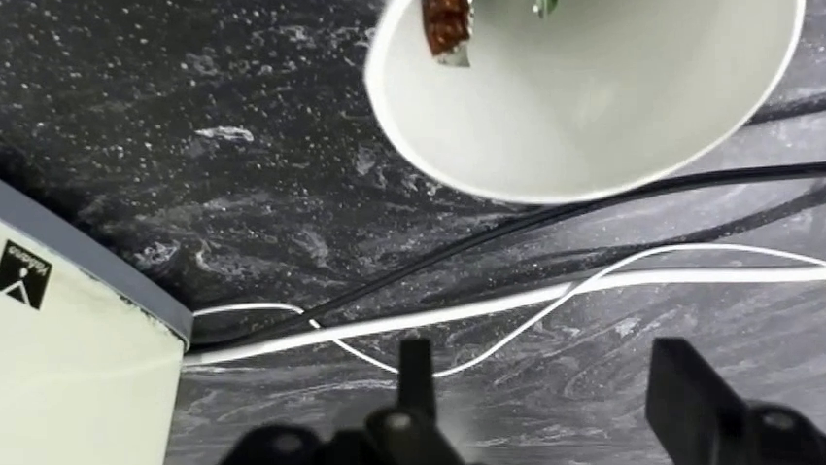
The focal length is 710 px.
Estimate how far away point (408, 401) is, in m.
0.136
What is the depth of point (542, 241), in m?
0.403
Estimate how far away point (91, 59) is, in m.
0.276
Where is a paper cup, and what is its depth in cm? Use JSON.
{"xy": [590, 136], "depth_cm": 18.3}
